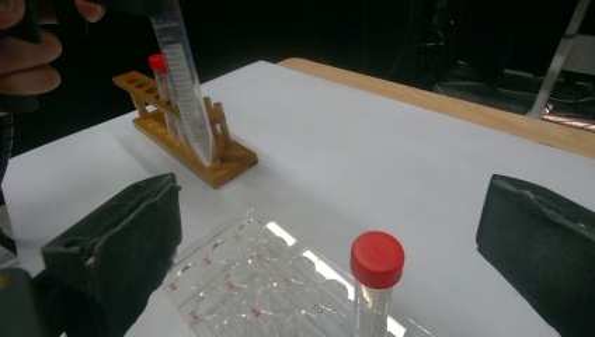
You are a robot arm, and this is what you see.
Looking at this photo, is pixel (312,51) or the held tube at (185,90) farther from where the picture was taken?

Pixel (312,51).

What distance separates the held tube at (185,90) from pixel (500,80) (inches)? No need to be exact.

About 68in.

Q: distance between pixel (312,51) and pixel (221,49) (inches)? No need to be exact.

About 28in.

